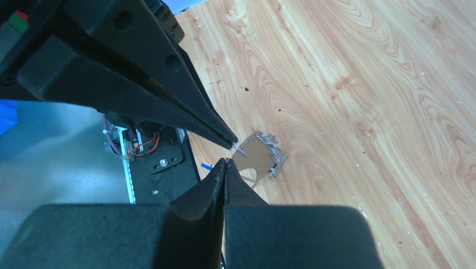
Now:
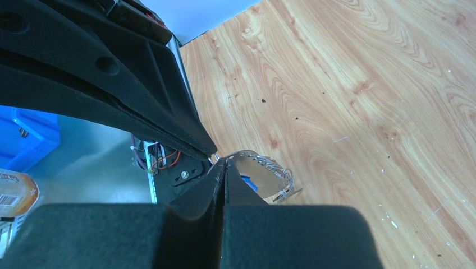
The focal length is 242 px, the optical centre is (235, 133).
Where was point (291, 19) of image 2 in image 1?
[277, 5]
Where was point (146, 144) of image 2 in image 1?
[119, 128]
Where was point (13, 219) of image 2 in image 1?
out of view
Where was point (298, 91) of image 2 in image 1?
[282, 81]
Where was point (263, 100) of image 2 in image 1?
[246, 89]
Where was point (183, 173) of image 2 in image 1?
[162, 161]
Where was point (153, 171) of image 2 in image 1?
[129, 158]
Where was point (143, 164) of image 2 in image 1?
[118, 150]
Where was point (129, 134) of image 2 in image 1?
[102, 116]
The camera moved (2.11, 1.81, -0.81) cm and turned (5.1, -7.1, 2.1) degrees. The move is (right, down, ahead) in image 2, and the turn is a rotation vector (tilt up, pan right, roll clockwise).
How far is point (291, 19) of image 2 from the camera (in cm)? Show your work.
In image 1: (277, 5)
Lens distortion: small
Corrected for the turn = (277, 5) rotated by (-5.1, 7.1, -2.1) degrees = (302, 26)
Shift in x = 302 − 291 = 11 px
Pixels from centre = 302 − 235 = 67 px
Depth = (focal length × move right − pixels from centre × move ahead) ÷ shift = (242 × 2.11 − 67 × (-0.81)) ÷ 11 = (510.62 − (-54.27)) ÷ 11 = 564.89 ÷ 11 = 51.4 cm
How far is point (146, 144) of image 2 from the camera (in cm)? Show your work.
In image 1: (119, 128)
Lens distortion: small
Corrected for the turn = (119, 128) rotated by (-5.1, 7.1, -2.1) degrees = (154, 153)
Shift in y = 153 − 144 = 9 px, too small to triangulate
Depth by eye ≈ 51.0 cm
